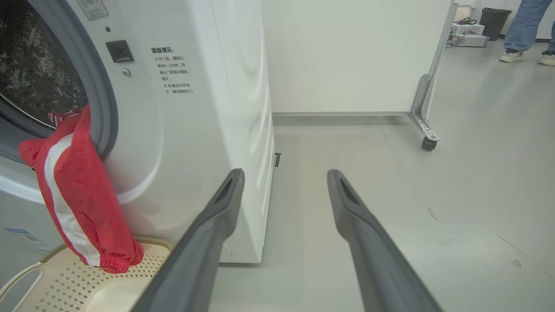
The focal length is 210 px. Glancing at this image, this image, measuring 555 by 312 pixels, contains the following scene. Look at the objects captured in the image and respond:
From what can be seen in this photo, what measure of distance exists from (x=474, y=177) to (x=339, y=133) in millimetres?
453

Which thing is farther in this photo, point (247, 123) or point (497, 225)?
point (497, 225)

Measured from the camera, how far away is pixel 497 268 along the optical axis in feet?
1.413

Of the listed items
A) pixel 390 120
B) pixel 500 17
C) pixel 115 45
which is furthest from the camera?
pixel 500 17

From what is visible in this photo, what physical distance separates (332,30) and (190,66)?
0.637 metres

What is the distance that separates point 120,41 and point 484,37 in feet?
8.979

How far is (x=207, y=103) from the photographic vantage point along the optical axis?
225mm

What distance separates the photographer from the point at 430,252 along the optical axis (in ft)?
1.555

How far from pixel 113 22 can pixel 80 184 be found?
22.0cm

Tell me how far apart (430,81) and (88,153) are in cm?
98.8

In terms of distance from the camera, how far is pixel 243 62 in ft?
1.130

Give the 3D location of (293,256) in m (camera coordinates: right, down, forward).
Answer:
(0.042, 0.236, 0.489)

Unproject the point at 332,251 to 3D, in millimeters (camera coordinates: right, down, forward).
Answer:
(132, 229, 493)

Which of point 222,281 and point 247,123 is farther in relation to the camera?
point 222,281

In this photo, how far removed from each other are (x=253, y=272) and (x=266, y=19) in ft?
2.375

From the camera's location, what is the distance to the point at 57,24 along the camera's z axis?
19.0 cm

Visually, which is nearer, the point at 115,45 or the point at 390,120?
the point at 115,45

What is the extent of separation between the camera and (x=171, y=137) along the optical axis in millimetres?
254

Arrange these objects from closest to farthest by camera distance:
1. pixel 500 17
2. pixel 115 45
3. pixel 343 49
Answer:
pixel 115 45 → pixel 343 49 → pixel 500 17

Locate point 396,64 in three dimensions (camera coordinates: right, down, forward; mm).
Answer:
(426, -313, 738)

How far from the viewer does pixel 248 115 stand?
365mm

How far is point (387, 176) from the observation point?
2.208 feet

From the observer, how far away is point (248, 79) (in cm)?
36.9
